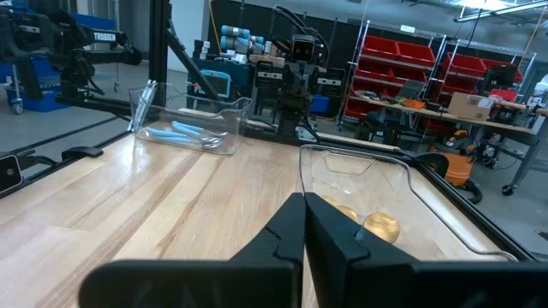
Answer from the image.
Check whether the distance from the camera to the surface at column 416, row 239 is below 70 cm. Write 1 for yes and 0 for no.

1

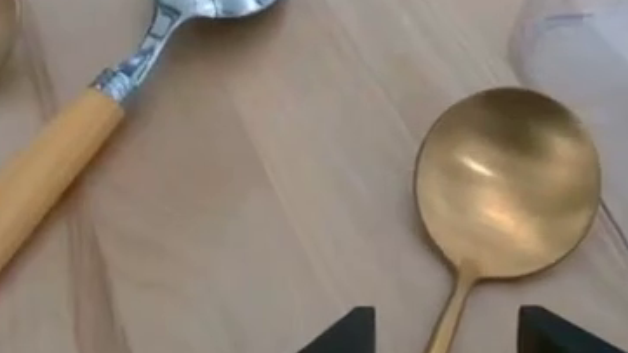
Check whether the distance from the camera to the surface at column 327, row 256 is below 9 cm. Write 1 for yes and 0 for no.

0

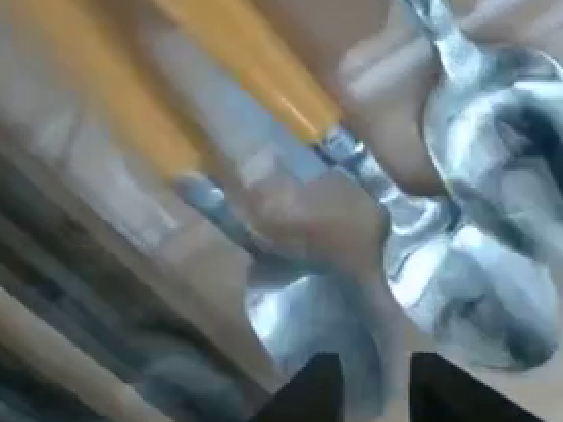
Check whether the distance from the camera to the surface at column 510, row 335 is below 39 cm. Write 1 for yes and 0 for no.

1

